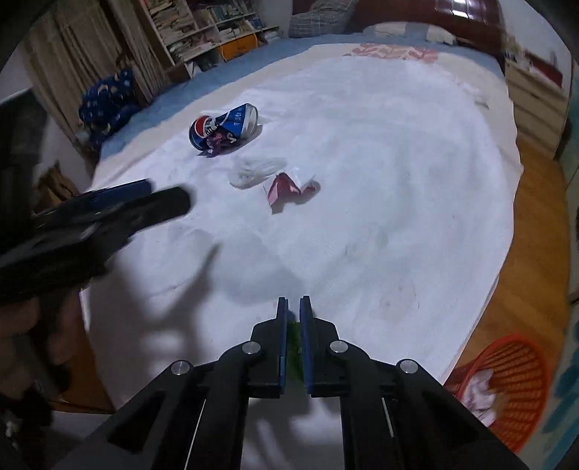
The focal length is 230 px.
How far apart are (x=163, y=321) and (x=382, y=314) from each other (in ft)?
0.493

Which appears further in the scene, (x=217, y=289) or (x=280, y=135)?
(x=280, y=135)

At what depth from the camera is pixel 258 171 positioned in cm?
21.0

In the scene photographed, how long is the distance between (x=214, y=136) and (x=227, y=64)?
141.2 cm

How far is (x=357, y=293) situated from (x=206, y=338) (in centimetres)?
10.0

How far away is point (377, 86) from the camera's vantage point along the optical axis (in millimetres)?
359

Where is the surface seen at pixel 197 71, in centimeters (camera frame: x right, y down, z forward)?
(-80.1, -144.8, 149.9)

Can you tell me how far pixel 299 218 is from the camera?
0.552 ft

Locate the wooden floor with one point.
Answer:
[533, 253]

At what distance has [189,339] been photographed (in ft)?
0.429

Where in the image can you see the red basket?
(514,383)

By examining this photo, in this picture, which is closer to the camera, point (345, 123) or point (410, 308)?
point (410, 308)

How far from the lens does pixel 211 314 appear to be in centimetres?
13.8

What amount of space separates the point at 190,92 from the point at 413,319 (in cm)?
114.7

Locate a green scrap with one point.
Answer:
[293,340]

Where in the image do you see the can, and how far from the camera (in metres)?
(223, 125), 0.271 metres

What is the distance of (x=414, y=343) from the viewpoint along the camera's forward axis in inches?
4.36

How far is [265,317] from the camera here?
5.19 inches

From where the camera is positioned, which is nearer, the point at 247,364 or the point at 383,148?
the point at 247,364

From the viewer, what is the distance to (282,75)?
1.913 ft

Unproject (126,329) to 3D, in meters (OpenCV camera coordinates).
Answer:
(-0.135, 0.075, 0.140)
